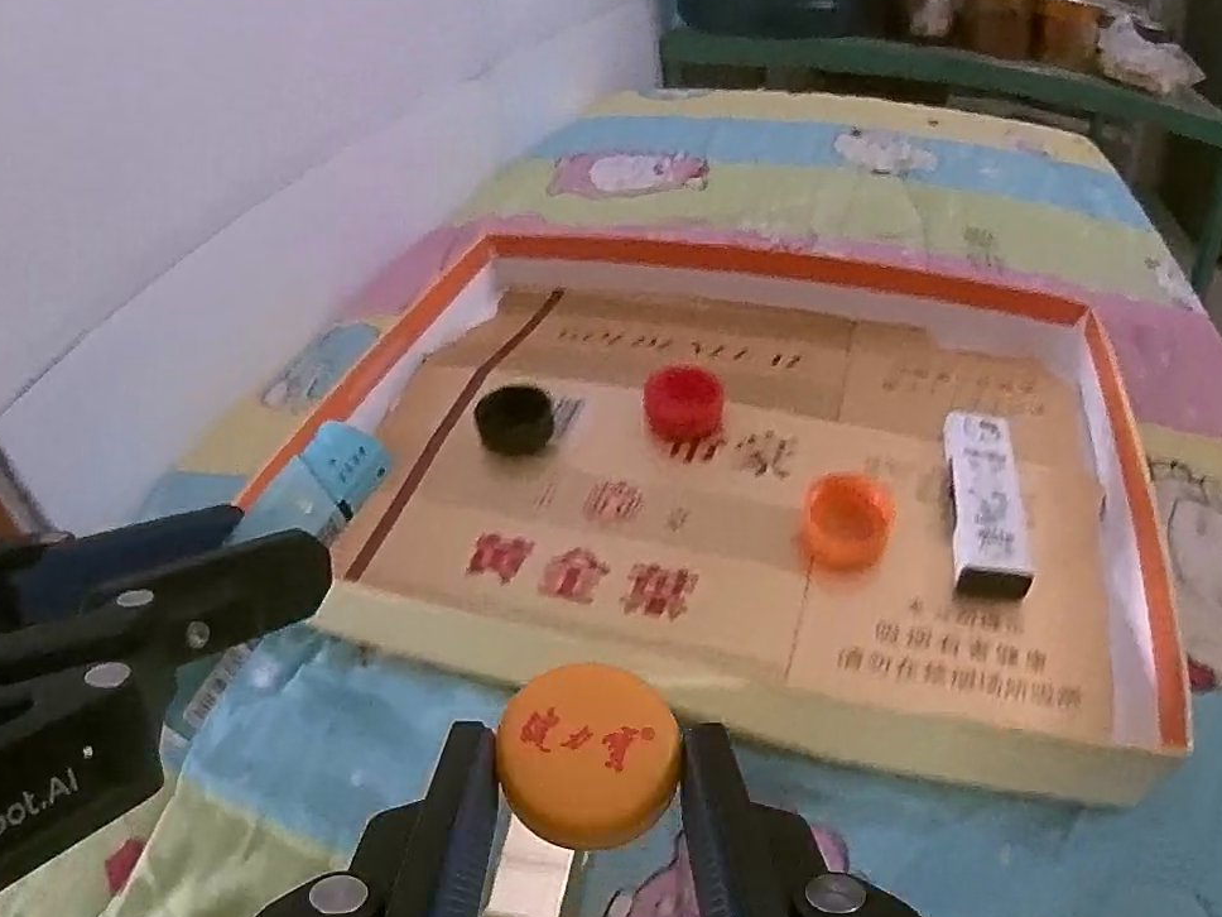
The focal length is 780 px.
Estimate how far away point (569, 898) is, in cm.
17.2
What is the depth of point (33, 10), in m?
0.191
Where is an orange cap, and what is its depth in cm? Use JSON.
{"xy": [850, 513], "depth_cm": 24.5}
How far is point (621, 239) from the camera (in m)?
0.355
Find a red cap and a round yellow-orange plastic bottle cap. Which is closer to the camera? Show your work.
Red cap: at (682, 399), depth ≈ 29.0 cm
Round yellow-orange plastic bottle cap: at (583, 740), depth ≈ 11.8 cm
Comparison: 11.8 < 29.0
Closer: round yellow-orange plastic bottle cap
